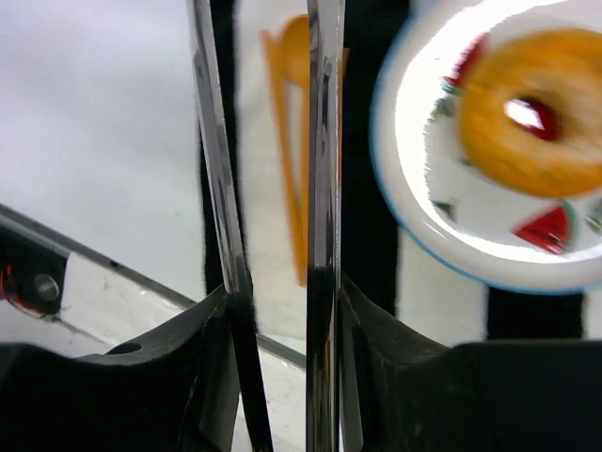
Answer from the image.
Find out if the bread located at (531, 113) is farther than 50 centimeters from the camera
No.
From the camera's point of view, how much farther is the spot at pixel (3, 308) than the spot at pixel (370, 228), in centimeters?
About 15.7 centimeters.
Depth comparison between the spot at pixel (11, 161) and the spot at pixel (418, 266): which is farther?
The spot at pixel (11, 161).
I'd like the distance from the camera to the white plate located at (423, 227). (in centimeters)
About 25.5 centimeters.
what depth is the spot at pixel (568, 267) at
(in centimeters)
About 23.6 centimeters.
What is the distance between the camera and the spot at pixel (395, 172), in centimeters?
About 24.9 centimeters.
How far is the spot at pixel (424, 250) from me, looking through this camera, in centimeters?
About 26.7 centimeters.
Measure how far the white plate located at (423, 227) and the bread located at (531, 113) are from each other. (in centimeters)
About 9.3 centimeters.
